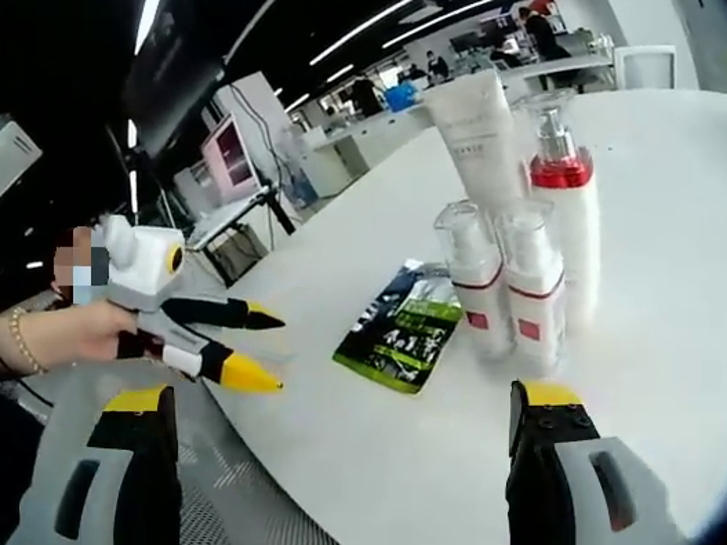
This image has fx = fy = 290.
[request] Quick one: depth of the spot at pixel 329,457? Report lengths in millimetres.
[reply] Approx. 198 millimetres
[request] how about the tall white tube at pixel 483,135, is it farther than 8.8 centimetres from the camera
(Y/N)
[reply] Y
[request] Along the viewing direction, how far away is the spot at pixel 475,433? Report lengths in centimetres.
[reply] Approx. 16.6 centimetres
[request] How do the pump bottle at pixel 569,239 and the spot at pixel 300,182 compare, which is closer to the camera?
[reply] The pump bottle at pixel 569,239
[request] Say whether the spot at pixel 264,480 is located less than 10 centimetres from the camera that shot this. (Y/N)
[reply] N
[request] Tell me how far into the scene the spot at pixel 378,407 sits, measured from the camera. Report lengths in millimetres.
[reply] Approx. 221 millimetres
